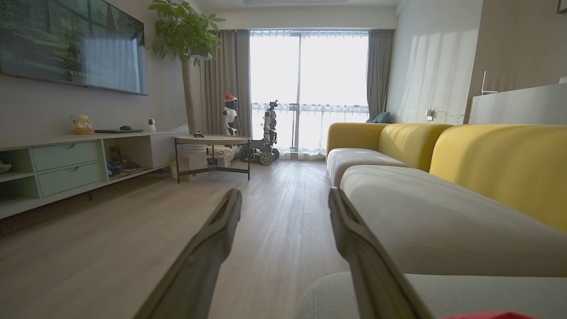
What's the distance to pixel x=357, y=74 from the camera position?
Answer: 373.7 cm
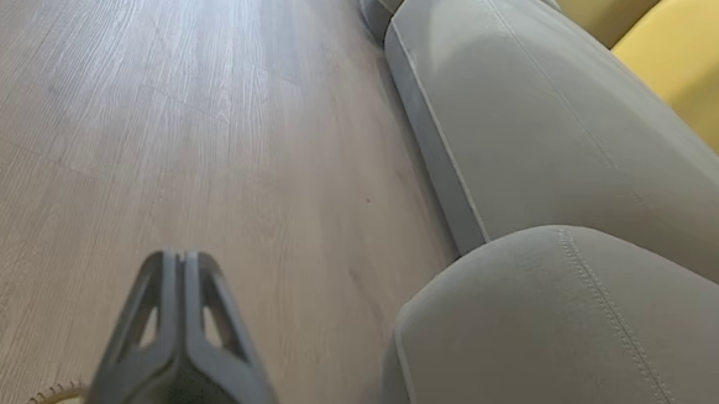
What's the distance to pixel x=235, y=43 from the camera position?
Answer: 136.4 cm
